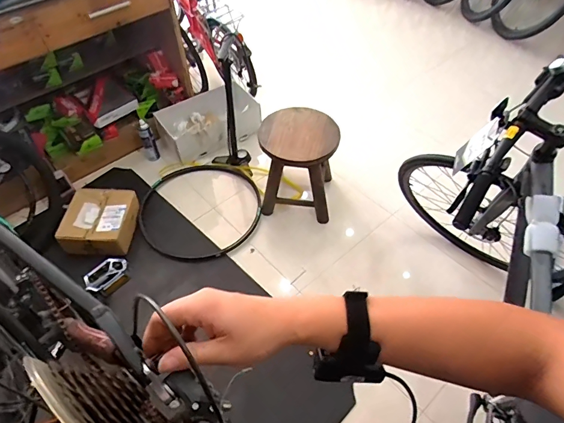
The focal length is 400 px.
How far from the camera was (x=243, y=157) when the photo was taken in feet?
7.084

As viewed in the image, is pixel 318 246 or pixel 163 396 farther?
pixel 318 246

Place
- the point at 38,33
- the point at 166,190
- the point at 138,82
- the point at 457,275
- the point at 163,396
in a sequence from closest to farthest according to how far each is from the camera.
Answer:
1. the point at 163,396
2. the point at 38,33
3. the point at 457,275
4. the point at 166,190
5. the point at 138,82

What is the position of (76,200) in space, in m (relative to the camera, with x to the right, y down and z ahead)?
(-0.960, -0.052, 1.845)

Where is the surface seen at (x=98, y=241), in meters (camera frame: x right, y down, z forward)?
(-0.809, 0.131, 1.742)

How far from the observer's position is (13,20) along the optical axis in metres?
1.479

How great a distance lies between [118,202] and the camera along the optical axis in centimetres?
181.7

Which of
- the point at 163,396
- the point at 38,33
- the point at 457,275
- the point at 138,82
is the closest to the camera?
the point at 163,396

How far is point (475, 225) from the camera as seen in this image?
4.623ft

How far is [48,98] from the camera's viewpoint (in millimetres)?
2128

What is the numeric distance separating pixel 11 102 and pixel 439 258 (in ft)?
7.047

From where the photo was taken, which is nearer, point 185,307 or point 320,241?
point 185,307

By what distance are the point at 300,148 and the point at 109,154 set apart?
3.525 ft

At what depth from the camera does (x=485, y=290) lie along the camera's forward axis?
68.07 inches

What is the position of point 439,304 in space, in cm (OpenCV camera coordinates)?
(14.6, 8.6, 36.6)

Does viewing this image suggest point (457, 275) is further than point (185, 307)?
Yes

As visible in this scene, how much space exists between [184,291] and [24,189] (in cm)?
89.2

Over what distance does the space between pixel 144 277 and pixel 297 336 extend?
1.520 m

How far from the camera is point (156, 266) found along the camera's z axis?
69.71 inches

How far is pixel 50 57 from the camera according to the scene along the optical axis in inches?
73.17

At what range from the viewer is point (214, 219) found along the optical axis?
1.940 m

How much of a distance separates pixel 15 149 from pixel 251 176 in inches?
42.96

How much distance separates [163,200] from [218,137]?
0.453 meters
